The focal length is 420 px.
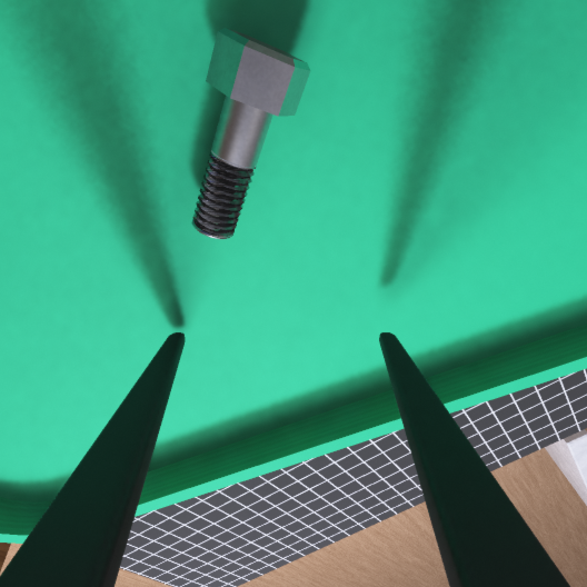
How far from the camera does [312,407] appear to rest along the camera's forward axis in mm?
178

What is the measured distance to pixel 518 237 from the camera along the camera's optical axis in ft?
0.467

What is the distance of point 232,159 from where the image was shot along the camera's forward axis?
9.8 cm

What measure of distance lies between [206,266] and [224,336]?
0.030 metres

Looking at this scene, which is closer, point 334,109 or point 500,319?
point 334,109

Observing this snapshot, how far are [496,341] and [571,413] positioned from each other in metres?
0.085

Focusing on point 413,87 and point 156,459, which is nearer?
point 413,87

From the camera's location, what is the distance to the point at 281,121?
0.110m

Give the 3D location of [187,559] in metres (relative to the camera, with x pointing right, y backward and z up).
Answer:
(-0.064, -0.246, -0.159)

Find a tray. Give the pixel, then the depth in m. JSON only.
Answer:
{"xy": [329, 246], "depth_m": 0.133}

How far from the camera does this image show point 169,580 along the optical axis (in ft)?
0.848

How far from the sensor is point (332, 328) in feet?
0.504

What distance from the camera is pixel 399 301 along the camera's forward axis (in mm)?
151

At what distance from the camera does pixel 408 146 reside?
11.9 centimetres

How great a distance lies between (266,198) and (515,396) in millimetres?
158

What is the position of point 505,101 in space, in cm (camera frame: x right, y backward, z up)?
(5.8, -11.6, 5.2)

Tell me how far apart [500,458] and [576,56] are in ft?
0.651

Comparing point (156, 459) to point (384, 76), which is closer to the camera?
point (384, 76)

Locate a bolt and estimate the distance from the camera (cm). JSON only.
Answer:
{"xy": [244, 121], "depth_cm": 9.4}
